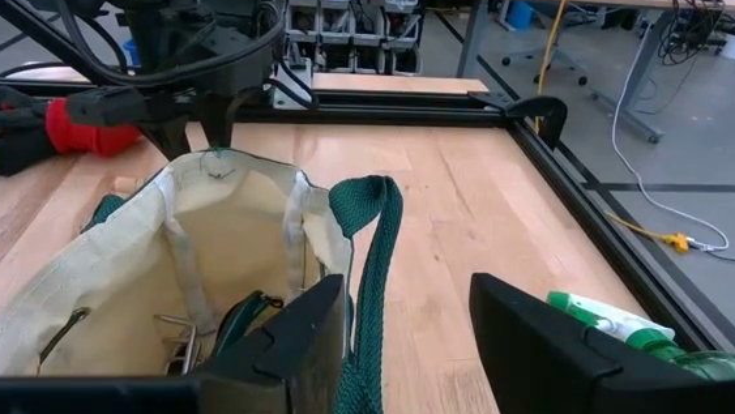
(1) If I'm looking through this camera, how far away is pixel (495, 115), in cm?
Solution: It's 60.5 cm away.
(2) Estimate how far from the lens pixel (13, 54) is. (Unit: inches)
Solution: Somewhere near 104.2 in.
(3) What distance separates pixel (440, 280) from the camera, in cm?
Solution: I'd say 36.6 cm.
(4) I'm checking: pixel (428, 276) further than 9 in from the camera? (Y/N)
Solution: Y
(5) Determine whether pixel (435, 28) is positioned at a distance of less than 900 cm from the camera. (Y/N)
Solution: Y
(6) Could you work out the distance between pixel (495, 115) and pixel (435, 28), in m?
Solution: approx 3.543 m
